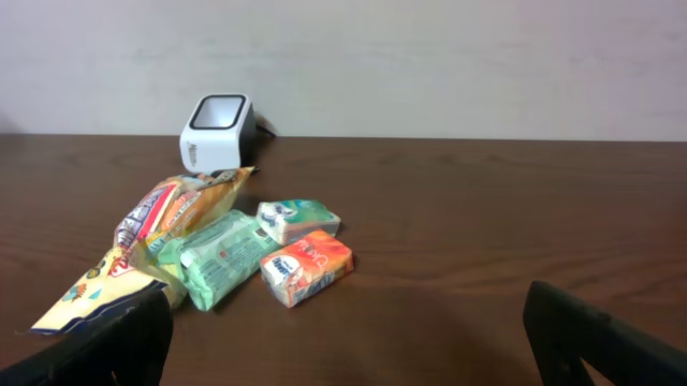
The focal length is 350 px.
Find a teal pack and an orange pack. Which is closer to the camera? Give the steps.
Teal pack: pixel (297, 218), depth ≈ 33.9 cm
Orange pack: pixel (308, 266), depth ≈ 29.9 cm
Compare the depths: 29.9 < 33.9
Closer to the camera: orange pack
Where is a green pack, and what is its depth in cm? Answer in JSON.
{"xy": [220, 255], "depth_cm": 30.7}
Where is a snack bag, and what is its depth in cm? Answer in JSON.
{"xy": [150, 232], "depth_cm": 30.9}
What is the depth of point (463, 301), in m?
0.297
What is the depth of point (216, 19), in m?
0.543
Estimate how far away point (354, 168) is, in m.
0.511
